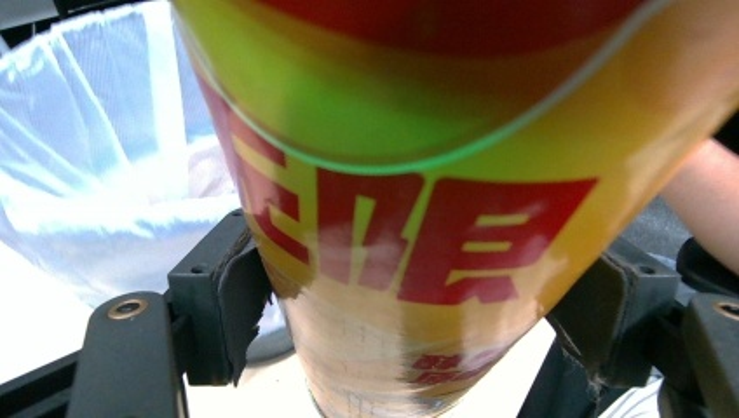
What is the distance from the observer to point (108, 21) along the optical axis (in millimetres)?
277

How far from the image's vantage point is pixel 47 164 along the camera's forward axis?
238 millimetres

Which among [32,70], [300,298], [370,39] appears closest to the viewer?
[370,39]

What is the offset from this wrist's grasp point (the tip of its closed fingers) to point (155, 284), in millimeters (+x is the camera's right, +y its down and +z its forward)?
(-118, 32, 78)

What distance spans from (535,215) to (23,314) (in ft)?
1.806

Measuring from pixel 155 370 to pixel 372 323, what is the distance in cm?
3.3

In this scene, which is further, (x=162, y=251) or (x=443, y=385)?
(x=162, y=251)

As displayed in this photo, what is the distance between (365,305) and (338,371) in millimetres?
34

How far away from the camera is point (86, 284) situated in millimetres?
187

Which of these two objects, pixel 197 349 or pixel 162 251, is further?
pixel 162 251

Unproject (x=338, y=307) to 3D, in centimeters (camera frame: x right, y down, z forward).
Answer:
(-0.5, 1.7, 6.4)

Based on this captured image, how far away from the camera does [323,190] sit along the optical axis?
0.045 metres

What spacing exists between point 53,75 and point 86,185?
7.6 cm

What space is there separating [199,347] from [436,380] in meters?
0.049

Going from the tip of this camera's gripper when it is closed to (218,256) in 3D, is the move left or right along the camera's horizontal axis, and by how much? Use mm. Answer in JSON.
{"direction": "left", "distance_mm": 41}

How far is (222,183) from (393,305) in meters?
0.382

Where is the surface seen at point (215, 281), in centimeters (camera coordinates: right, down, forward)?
(-2.9, 1.4, 7.1)

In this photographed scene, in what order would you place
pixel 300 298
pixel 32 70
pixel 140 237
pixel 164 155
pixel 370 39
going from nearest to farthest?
pixel 370 39
pixel 300 298
pixel 140 237
pixel 32 70
pixel 164 155

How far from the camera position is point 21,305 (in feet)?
1.363

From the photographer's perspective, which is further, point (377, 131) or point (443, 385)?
point (443, 385)

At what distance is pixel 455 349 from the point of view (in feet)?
0.228

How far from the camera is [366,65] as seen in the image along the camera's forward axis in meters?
0.033

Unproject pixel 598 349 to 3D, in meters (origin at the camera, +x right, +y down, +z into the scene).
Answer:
(0.047, 0.029, 0.076)

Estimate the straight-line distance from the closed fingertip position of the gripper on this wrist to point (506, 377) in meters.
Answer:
0.372

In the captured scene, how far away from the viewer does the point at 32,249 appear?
0.555ft

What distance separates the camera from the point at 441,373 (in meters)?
0.078

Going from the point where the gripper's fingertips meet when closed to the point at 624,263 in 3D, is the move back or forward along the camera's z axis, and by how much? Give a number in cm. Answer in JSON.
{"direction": "back", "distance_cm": 4.1}
